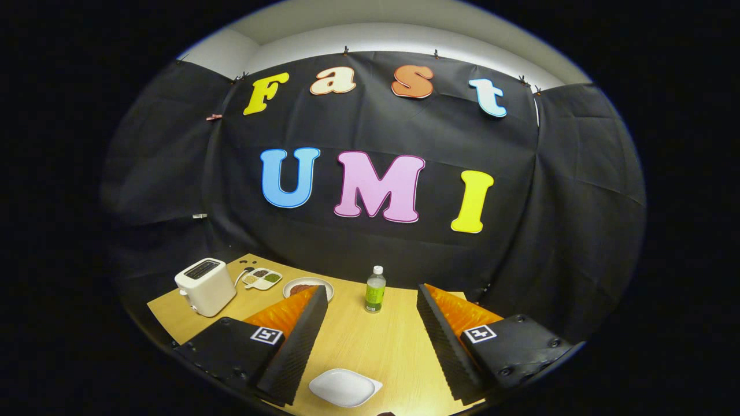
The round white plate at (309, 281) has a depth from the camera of 76.1cm.
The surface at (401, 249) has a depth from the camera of 84.9cm.
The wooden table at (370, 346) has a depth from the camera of 43.6cm.
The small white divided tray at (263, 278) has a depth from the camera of 71.1cm.
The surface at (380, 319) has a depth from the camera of 58.2cm.
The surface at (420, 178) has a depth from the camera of 77.3cm.
